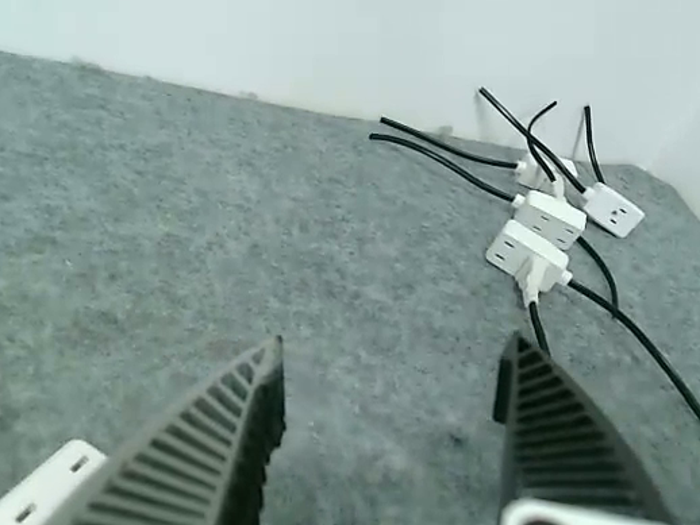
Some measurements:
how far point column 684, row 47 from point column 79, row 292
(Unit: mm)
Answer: 599 mm
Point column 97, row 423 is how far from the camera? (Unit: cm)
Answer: 22.2 cm
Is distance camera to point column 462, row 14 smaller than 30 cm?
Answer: no
